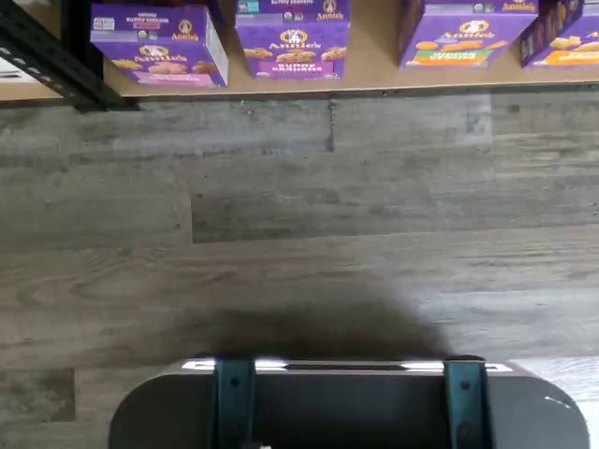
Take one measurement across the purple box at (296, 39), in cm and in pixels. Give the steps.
Real span: about 13.7 cm
Edges: (240, 39), (348, 39)
Apparent span = 348 - 240 = 108 px
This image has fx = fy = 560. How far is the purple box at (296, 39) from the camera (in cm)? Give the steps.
Distance from the camera = focal length * real span / apparent span = 560 * 13.7 / 108 = 71.0 cm
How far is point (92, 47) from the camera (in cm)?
82.8
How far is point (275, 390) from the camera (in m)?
0.591
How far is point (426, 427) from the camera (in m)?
0.583
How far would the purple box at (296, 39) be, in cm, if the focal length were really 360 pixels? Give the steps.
Distance from the camera = focal length * real span / apparent span = 360 * 13.7 / 108 = 45.7 cm
